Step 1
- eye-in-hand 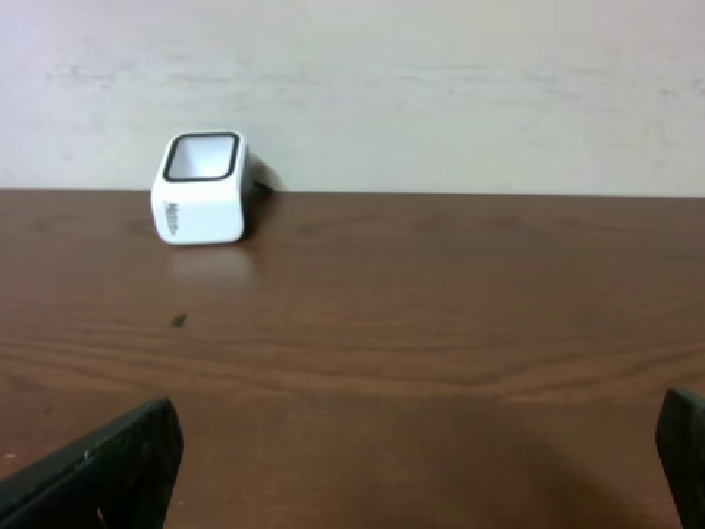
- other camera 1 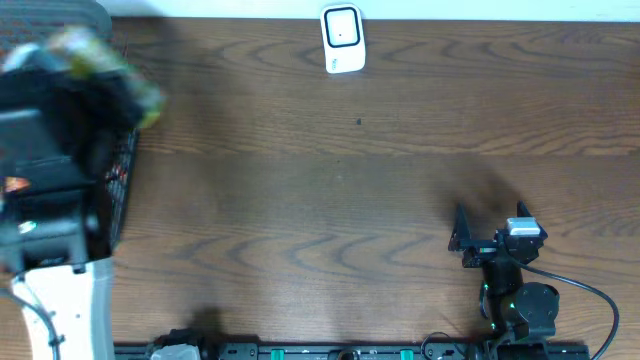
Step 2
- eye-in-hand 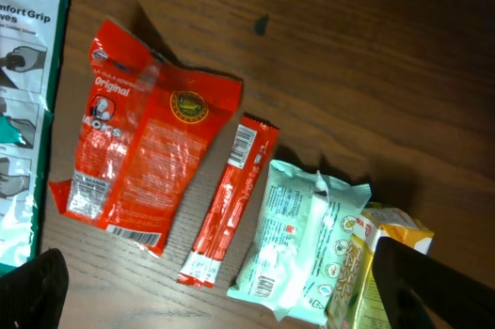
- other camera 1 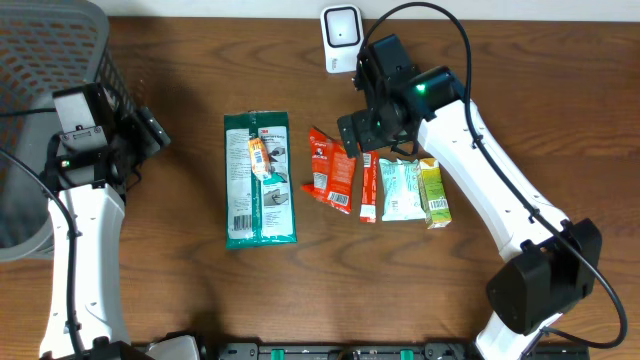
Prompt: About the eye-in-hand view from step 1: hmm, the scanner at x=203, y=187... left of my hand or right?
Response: Left.

